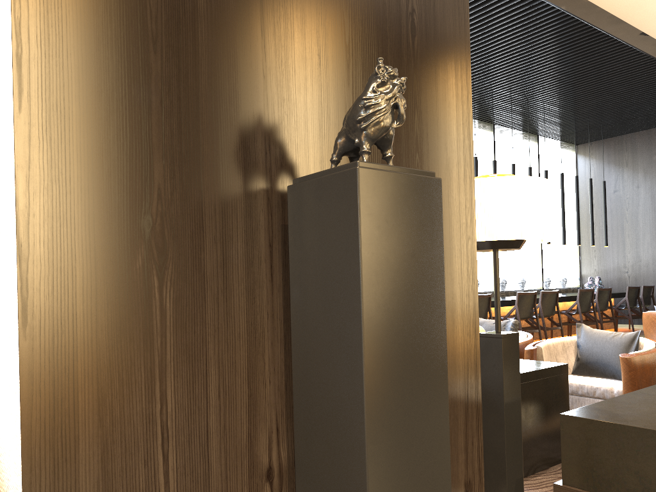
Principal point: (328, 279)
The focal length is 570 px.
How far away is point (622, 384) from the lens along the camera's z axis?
3.17 meters

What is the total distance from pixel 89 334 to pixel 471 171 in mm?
1203

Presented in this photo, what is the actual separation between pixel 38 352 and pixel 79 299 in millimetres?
113

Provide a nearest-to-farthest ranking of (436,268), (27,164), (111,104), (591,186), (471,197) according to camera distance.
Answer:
(27,164) → (111,104) → (436,268) → (471,197) → (591,186)

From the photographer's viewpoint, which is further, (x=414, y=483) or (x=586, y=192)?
(x=586, y=192)

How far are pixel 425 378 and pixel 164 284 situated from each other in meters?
0.56

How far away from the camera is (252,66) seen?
50.0 inches

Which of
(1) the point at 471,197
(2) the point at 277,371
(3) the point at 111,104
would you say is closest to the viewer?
(3) the point at 111,104

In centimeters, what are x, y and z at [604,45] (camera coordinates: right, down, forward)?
(351, -297, 721)

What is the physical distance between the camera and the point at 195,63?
1183 mm

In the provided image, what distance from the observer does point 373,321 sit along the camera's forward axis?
3.55ft

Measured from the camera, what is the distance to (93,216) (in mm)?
1049

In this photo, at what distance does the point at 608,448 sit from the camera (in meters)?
1.80

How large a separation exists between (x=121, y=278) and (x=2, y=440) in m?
0.53

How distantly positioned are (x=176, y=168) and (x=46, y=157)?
0.24 metres

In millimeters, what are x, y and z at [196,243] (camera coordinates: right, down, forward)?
(-271, -76, 1175)

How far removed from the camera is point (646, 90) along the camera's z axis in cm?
906

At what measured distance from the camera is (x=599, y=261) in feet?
40.0

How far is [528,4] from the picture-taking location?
610 centimetres

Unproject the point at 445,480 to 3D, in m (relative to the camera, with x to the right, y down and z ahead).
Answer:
(0.25, 0.42, 1.20)

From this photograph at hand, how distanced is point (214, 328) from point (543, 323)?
754cm

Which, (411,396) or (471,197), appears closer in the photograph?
(411,396)

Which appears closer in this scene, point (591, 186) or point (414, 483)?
point (414, 483)
